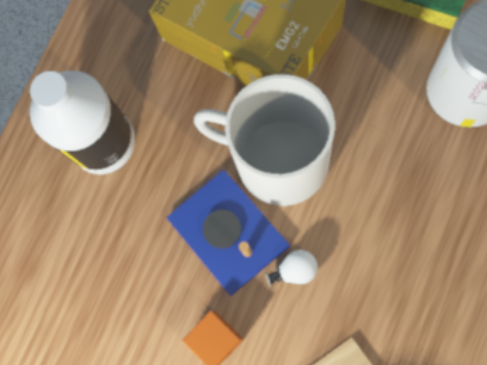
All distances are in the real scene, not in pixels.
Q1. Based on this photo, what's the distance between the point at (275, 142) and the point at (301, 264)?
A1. 0.124m

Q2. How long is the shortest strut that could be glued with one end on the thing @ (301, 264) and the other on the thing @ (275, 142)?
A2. 0.045m

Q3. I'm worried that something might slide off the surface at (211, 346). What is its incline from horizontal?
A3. 0°

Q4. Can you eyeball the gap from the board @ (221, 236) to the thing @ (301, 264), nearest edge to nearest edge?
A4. 0.006m

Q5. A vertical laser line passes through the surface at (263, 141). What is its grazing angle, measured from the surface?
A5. 90°

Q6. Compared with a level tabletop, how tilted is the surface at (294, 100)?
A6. 90°

